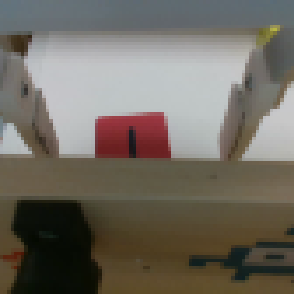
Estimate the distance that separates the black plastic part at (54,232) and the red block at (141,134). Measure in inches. 2.6
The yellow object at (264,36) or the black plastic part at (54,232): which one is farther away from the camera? yellow object
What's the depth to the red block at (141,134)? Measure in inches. 6.6
